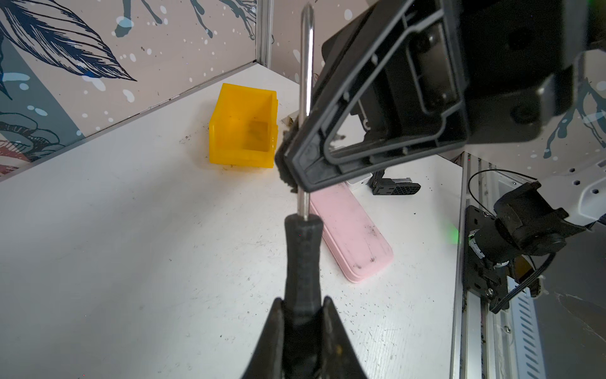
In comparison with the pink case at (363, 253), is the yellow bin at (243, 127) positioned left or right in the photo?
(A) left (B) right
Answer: A
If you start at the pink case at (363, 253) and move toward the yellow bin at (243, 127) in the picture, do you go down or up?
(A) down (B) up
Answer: B
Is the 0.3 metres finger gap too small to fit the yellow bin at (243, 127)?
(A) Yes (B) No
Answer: B
